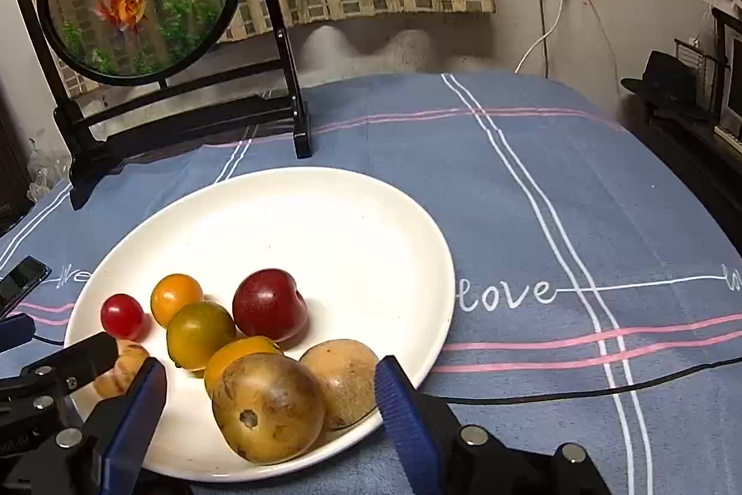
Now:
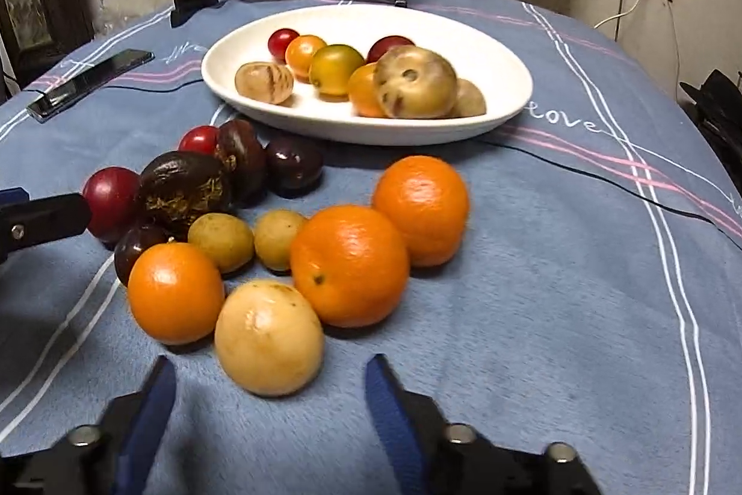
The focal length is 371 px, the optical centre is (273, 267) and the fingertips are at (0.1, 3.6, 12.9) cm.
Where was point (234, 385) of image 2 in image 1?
out of view
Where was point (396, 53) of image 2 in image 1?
[234, 376]
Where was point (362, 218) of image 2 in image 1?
out of view
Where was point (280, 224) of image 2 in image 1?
out of view
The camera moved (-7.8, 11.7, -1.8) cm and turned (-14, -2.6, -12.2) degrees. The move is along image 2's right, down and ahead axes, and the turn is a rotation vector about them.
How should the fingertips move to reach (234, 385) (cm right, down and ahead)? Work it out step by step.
Same point in image 1: out of view, so can't triangulate
Depth by eye ≈ 13.1 cm
Right of the camera = (x - centre x) · depth / focal length = (234 - 273) · 13.1 / 371 = -1.4 cm
Down from the camera = (y - centre y) · depth / focal length = (385 - 267) · 13.1 / 371 = 4.2 cm
From the fingertips = (right, down, depth) - fingertips = (-1.4, 4.2, 13.1) - (0.1, 3.6, 12.9) = (-1.5, 0.6, 0.2) cm
Between the fingers? yes
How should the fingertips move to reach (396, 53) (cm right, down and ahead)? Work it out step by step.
Same point in image 1: (234, 376)
Lens distortion: too large to triangulate
Depth by eye ≈ 16.5 cm
Right of the camera ≈ 6.5 cm
Down from the camera ≈ -11.3 cm
From the fingertips = (right, down, depth) - fingertips = (6.5, -11.3, 16.5) - (0.1, 3.6, 12.9) = (6.4, -14.9, 3.6) cm
Between the fingers? no
